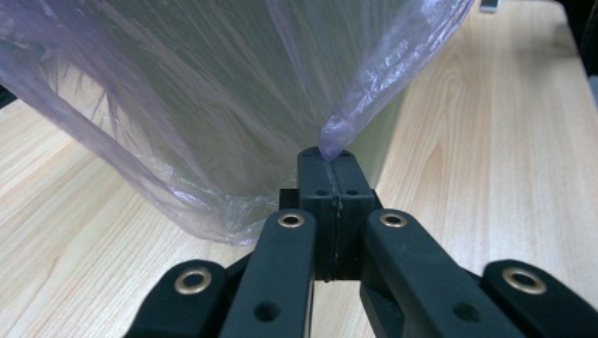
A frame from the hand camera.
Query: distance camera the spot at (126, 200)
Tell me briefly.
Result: Roughly 24.7 cm.
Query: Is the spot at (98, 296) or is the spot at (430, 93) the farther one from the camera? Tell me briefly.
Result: Probably the spot at (430, 93).
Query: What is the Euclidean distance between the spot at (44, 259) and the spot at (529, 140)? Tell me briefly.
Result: Just about 38.5 cm.
